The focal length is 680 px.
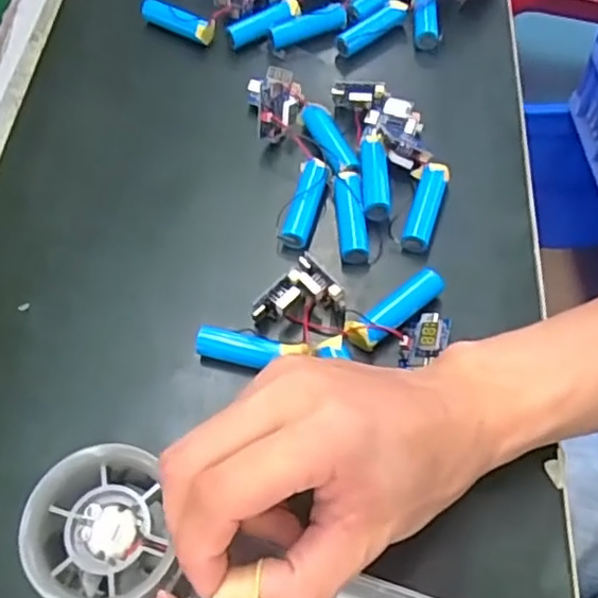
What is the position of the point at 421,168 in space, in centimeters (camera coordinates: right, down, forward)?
(6.7, -7.1, 37.3)

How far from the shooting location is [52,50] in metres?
0.450

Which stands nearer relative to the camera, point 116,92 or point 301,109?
point 301,109

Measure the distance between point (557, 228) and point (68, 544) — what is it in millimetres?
1015

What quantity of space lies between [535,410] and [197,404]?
0.495ft

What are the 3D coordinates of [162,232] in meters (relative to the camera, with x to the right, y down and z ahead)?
(-0.075, -0.037, 0.375)

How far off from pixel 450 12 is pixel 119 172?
238 millimetres

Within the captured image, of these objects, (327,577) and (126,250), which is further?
(126,250)

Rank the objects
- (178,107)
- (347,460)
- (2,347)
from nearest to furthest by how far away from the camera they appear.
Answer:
(347,460), (2,347), (178,107)

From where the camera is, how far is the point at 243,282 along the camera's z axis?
356 mm

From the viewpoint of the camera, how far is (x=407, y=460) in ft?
0.737

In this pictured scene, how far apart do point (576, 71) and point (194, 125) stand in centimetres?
128.6

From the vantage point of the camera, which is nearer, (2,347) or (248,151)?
(2,347)

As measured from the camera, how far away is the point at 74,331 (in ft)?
1.113

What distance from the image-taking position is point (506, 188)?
1.228 ft

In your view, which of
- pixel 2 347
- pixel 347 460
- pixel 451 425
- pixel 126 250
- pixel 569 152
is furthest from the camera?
pixel 569 152

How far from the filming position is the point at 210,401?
323 millimetres

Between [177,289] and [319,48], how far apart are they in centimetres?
19.1

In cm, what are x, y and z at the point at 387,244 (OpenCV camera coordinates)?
(4.7, -2.9, 36.2)

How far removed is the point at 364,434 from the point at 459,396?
5.9cm

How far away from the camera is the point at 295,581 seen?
0.711 ft

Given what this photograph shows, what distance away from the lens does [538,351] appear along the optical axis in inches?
11.01

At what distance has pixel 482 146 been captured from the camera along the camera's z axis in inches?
15.35
